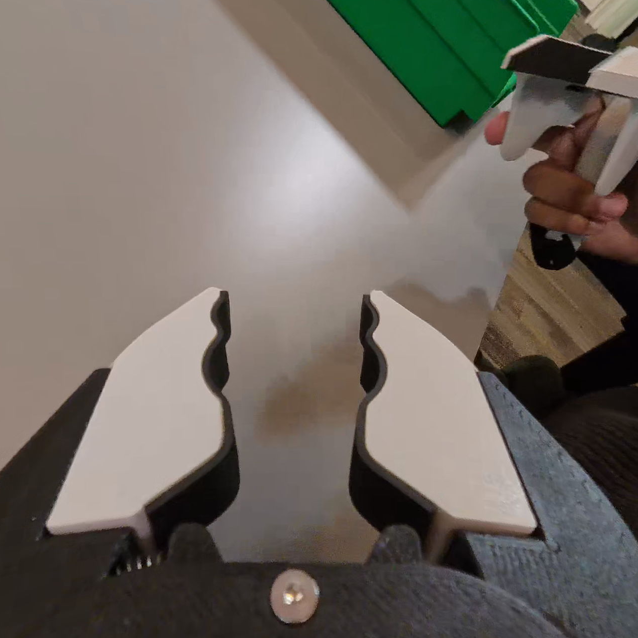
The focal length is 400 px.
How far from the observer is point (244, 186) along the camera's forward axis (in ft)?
0.77

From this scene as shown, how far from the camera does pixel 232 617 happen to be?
1.86 inches

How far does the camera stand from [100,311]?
163 mm

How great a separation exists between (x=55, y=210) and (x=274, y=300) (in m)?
0.11

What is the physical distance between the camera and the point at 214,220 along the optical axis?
0.21 m

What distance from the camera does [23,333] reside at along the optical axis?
5.72 inches

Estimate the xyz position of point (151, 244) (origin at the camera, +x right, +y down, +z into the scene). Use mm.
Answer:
(-81, -35, 188)

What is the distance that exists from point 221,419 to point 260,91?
0.882 feet

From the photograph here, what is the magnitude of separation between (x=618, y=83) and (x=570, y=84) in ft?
0.24

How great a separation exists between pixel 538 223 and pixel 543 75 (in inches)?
3.77

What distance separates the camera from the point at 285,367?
19.9 centimetres

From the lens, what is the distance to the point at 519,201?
41.9 cm

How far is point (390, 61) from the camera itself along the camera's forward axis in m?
0.39

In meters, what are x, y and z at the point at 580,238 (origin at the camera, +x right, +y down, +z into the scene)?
(0.173, -0.054, 0.280)

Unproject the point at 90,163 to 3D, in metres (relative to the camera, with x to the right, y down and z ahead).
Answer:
(-0.111, -0.075, 0.189)

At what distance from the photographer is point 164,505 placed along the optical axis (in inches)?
2.47
